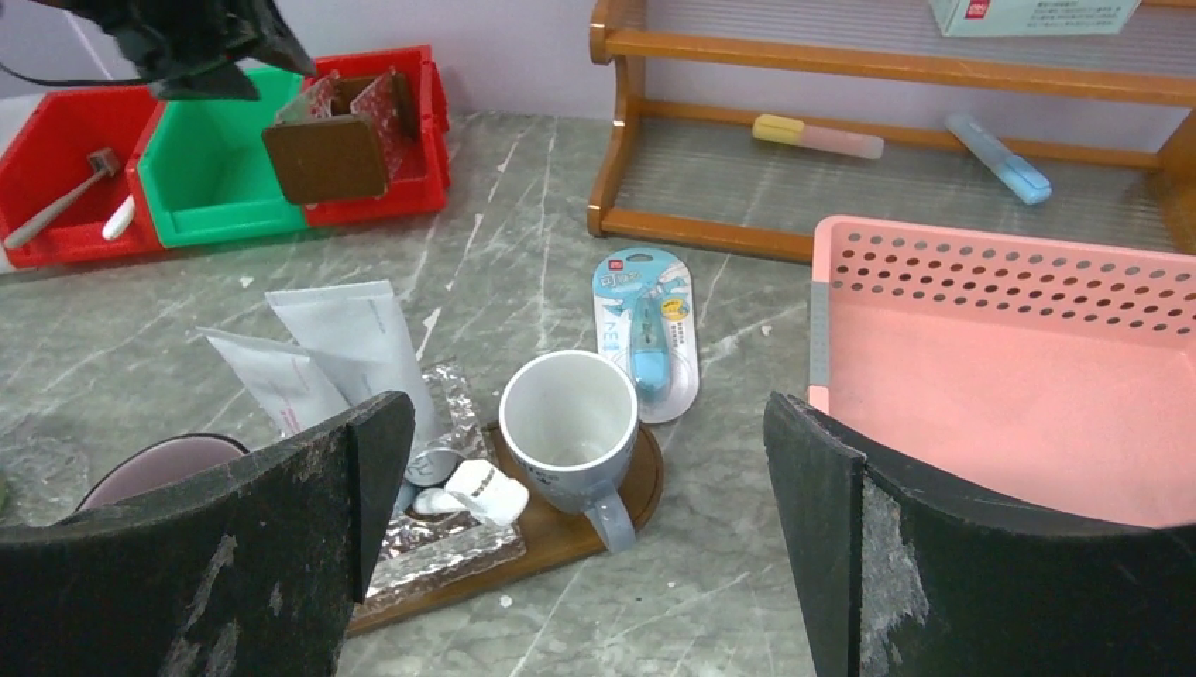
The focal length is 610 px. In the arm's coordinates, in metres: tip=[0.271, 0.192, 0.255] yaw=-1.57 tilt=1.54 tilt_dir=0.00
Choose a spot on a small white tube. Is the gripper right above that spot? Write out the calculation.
Small white tube: pixel (346, 323)
Spot straight below the gripper: (620, 642)
Error right in the image: about -0.106 m
Error up in the image: about 0.082 m
Image right, in the arm's axes = (cos(yaw), sin(yaw)) = (cos(-1.57), sin(-1.57)) = (0.001, -1.000)
Image up, in the arm's axes = (-sin(yaw), cos(yaw)) = (1.000, 0.001)
Move = error right * image right + error up * image up = -0.106 * (0.001, -1.000) + 0.082 * (1.000, 0.001) = (0.082, 0.106) m
New position = tip + move = (0.271, 0.192) + (0.082, 0.106) = (0.353, 0.298) m
Length of the move = sqrt(0.082^2 + 0.106^2) = 0.134 m
Lined up (within 0.02 m)? 0.134 >= 0.02, so no
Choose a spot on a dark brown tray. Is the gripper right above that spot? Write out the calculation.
Dark brown tray: pixel (562, 542)
Spot straight below the gripper: (620, 642)
Error right in the image: about -0.033 m
Error up in the image: about 0.050 m
Image right, in the arm's axes = (cos(yaw), sin(yaw)) = (cos(-1.57), sin(-1.57)) = (0.001, -1.000)
Image up, in the arm's axes = (-sin(yaw), cos(yaw)) = (1.000, 0.001)
Move = error right * image right + error up * image up = -0.033 * (0.001, -1.000) + 0.050 * (1.000, 0.001) = (0.050, 0.033) m
New position = tip + move = (0.271, 0.192) + (0.050, 0.033) = (0.321, 0.225) m
Length of the move = sqrt(0.050^2 + 0.033^2) = 0.060 m
Lined up (within 0.02 m)? 0.060 >= 0.02, so no
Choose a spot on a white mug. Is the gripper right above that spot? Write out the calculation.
White mug: pixel (570, 402)
Spot straight below the gripper: (620, 642)
Error right in the image: about -0.024 m
Error up in the image: about 0.105 m
Image right, in the arm's axes = (cos(yaw), sin(yaw)) = (cos(-1.57), sin(-1.57)) = (0.001, -1.000)
Image up, in the arm's axes = (-sin(yaw), cos(yaw)) = (1.000, 0.001)
Move = error right * image right + error up * image up = -0.024 * (0.001, -1.000) + 0.105 * (1.000, 0.001) = (0.105, 0.024) m
New position = tip + move = (0.271, 0.192) + (0.105, 0.024) = (0.376, 0.216) m
Length of the move = sqrt(0.105^2 + 0.024^2) = 0.108 m
Lined up (within 0.02 m)? 0.108 >= 0.02, so no
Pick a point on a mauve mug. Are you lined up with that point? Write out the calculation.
Mauve mug: pixel (185, 454)
Spot straight below the gripper: (620, 642)
Error right in the image: about -0.215 m
Error up in the image: about 0.065 m
Image right, in the arm's axes = (cos(yaw), sin(yaw)) = (cos(-1.57), sin(-1.57)) = (0.001, -1.000)
Image up, in the arm's axes = (-sin(yaw), cos(yaw)) = (1.000, 0.001)
Move = error right * image right + error up * image up = -0.215 * (0.001, -1.000) + 0.065 * (1.000, 0.001) = (0.065, 0.215) m
New position = tip + move = (0.271, 0.192) + (0.065, 0.215) = (0.336, 0.407) m
Length of the move = sqrt(0.065^2 + 0.215^2) = 0.225 m
Lined up (within 0.02 m)? 0.225 >= 0.02, so no
